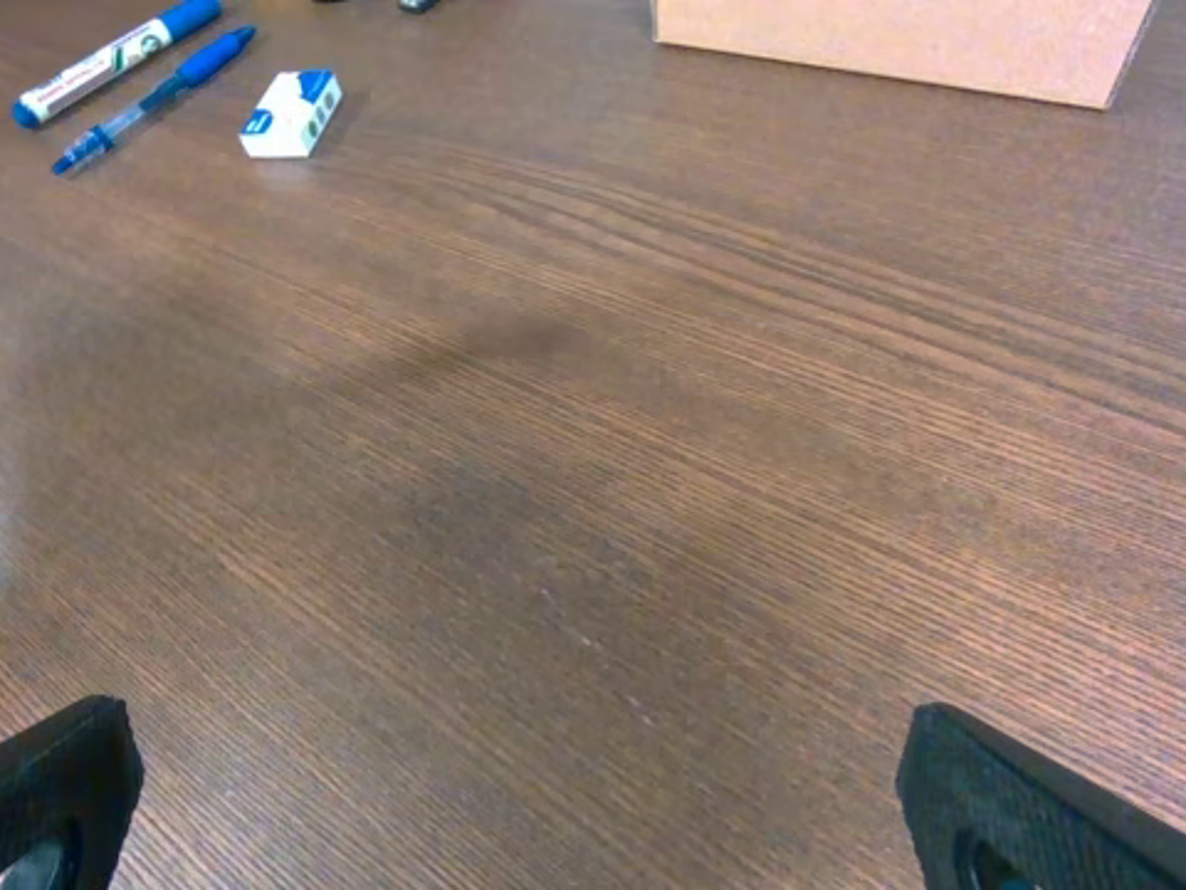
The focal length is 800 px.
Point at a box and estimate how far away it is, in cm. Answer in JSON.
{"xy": [300, 100], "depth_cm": 38.6}
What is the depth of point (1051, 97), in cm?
30.9
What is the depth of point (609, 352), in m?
0.28
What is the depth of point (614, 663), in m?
0.21
